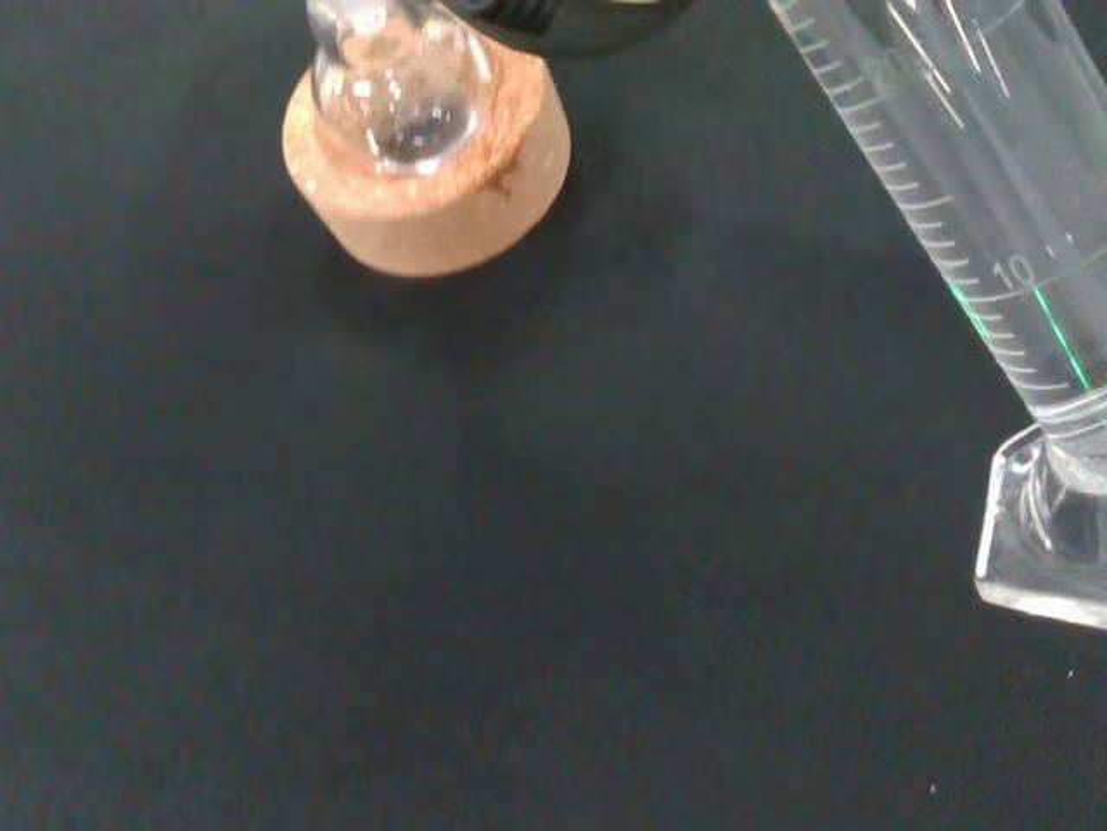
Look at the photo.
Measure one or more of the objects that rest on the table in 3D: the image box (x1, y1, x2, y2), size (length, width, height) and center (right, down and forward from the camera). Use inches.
- cork ring stand: [284, 35, 571, 277], [3.0, 2.0, 1.2], [-1.3, -2.7, 11.9] in

